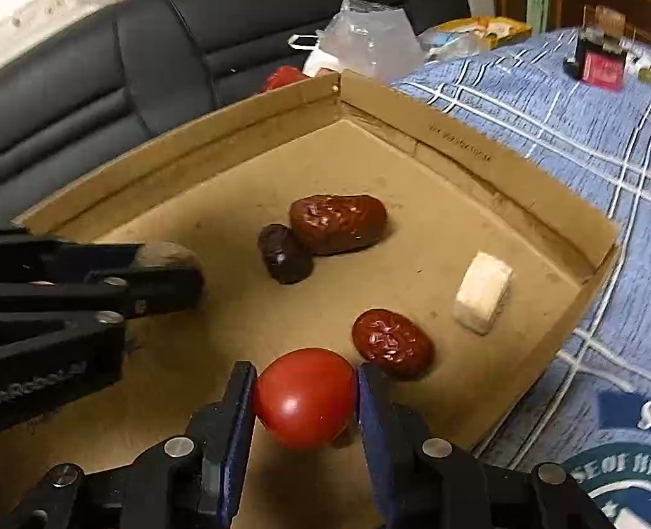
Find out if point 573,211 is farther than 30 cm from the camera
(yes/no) no
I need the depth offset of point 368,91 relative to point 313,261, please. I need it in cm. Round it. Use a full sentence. Point 368,91 is farther from the camera than point 313,261 by 5 cm.
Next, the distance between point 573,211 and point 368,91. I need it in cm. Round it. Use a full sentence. The segment joining point 573,211 and point 368,91 has a length of 15 cm.
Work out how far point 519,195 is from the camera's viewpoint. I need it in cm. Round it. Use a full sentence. The camera is separated from point 519,195 by 18 cm.
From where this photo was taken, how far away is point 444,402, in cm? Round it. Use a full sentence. The estimated depth of point 444,402 from the camera is 13 cm.
